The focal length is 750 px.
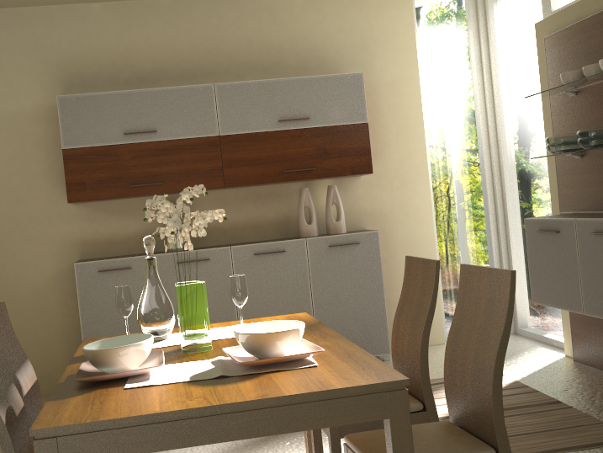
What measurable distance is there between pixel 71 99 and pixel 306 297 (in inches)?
90.0

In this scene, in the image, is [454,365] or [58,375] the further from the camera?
[58,375]

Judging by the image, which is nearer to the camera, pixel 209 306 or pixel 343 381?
pixel 343 381

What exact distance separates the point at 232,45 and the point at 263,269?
181 cm

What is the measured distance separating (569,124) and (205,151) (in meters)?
2.54

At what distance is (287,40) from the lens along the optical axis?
19.7 feet

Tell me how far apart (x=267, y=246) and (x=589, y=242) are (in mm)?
2292

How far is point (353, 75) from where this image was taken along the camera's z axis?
5758mm

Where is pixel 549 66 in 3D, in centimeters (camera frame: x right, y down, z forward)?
(170, -110, 522)

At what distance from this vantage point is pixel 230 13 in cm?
591

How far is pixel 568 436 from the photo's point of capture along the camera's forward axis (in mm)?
3791

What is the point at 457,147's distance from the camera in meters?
6.41

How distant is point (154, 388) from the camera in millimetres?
2182

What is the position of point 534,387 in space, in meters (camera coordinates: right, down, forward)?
(1.45, 1.00, 4.75)

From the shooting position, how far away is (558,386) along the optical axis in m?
4.74

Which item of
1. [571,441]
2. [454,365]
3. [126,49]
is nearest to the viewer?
[454,365]

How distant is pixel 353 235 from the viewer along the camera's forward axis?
18.9ft

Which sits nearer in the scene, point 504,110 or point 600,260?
point 600,260

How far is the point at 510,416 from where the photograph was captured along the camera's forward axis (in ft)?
13.8

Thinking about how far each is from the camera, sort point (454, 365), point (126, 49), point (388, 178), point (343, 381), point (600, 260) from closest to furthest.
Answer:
point (343, 381) → point (454, 365) → point (600, 260) → point (126, 49) → point (388, 178)

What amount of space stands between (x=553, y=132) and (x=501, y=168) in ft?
3.74

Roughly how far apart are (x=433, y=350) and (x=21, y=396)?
13.3 feet

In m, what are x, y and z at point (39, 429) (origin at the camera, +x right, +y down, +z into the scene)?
(-0.66, 0.51, 1.85)
